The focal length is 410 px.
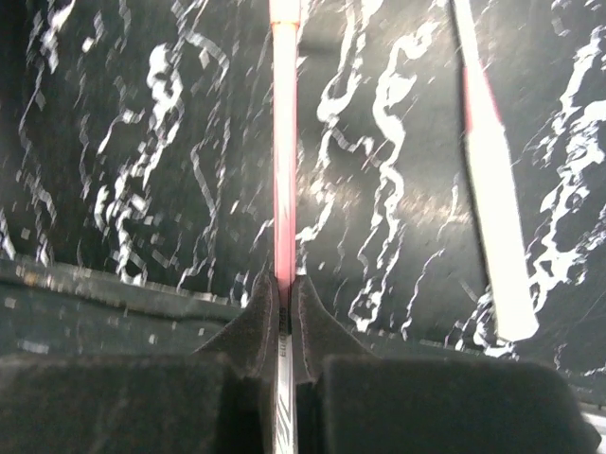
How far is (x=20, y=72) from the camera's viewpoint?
0.315 m

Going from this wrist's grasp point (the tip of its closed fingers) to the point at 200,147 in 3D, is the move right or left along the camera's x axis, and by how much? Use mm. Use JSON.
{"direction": "left", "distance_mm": 75}

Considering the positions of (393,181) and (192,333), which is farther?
(192,333)

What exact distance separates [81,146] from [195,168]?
0.321 ft

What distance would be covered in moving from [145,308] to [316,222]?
188 mm

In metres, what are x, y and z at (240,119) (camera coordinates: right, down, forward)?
(-0.047, -0.081, 0.310)

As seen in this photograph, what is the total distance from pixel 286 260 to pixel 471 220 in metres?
0.226

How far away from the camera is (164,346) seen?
394mm

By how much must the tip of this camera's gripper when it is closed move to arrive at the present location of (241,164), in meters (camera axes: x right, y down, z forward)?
(-0.042, -0.071, 0.172)

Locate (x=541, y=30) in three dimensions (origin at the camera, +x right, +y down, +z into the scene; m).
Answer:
(0.155, -0.128, 0.269)

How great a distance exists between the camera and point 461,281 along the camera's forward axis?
0.334 metres

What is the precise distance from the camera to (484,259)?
32.6cm

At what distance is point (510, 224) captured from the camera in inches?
11.61

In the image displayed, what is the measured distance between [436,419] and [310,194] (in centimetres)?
29.5

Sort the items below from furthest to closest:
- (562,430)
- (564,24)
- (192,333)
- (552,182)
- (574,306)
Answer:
(192,333)
(574,306)
(552,182)
(564,24)
(562,430)

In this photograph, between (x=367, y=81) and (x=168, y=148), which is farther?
(x=168, y=148)

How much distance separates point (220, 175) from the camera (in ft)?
1.070

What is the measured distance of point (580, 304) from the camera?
329mm

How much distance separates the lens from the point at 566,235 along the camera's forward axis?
31.2cm

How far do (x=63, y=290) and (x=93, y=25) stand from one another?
9.61 inches

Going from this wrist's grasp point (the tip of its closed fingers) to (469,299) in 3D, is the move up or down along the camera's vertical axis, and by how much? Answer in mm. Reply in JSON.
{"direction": "down", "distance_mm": 38}

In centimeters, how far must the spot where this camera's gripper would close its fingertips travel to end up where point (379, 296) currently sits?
21.3

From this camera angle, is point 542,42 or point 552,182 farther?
point 552,182

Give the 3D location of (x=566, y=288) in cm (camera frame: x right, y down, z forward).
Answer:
(20.9, 4.9, 32.6)

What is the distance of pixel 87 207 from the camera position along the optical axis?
349 mm

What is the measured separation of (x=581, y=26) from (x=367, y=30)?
0.136m

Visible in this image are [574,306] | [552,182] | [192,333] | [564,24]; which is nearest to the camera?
[564,24]
